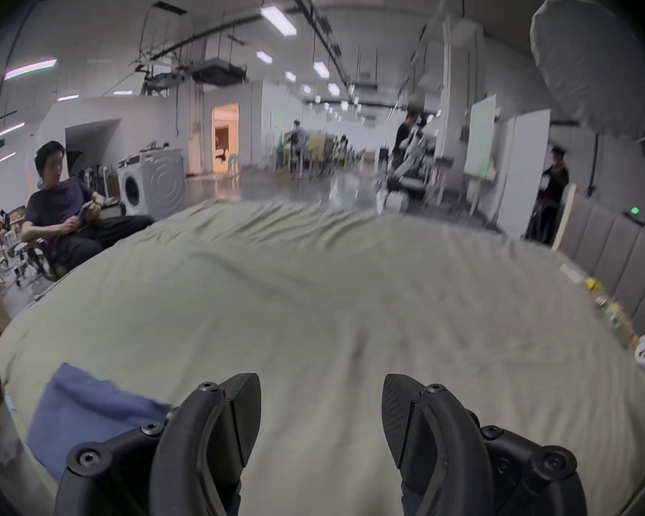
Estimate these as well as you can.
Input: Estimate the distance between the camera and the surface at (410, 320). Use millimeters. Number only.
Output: 359
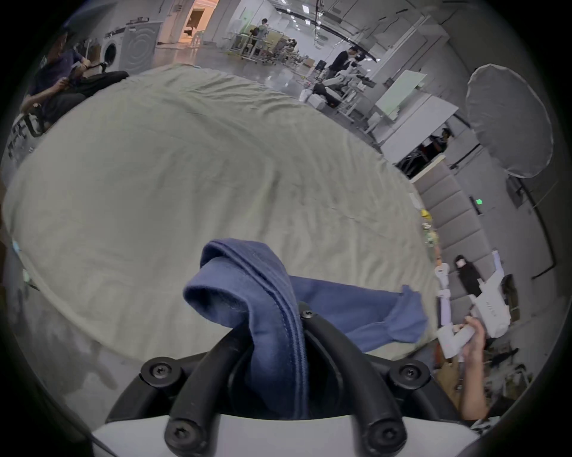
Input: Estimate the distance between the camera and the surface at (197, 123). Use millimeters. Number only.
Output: 342
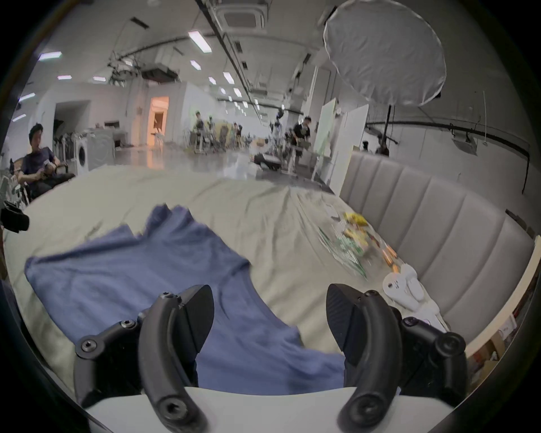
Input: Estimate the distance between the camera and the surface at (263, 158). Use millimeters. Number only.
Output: 3778
